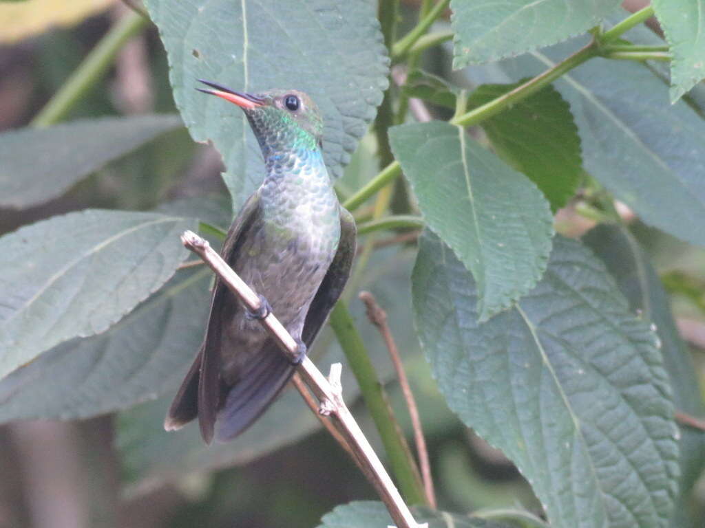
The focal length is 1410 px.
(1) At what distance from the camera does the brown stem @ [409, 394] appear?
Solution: 35.9 cm.
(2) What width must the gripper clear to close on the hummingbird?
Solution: 2.9 cm.
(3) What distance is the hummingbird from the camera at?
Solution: 33.0 cm.
